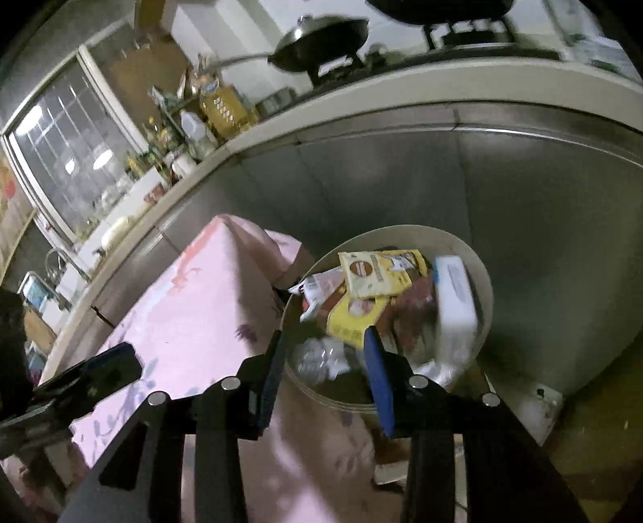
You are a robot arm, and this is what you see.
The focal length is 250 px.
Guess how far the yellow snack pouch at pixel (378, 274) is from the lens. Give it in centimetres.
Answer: 24.1 cm
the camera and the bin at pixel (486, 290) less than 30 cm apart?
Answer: yes
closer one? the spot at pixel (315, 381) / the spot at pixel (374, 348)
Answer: the spot at pixel (374, 348)
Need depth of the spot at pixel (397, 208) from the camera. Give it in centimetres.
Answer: 44.5 cm
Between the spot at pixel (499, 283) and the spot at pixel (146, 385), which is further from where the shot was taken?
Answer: the spot at pixel (499, 283)
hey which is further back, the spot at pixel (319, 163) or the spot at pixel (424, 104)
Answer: the spot at pixel (319, 163)
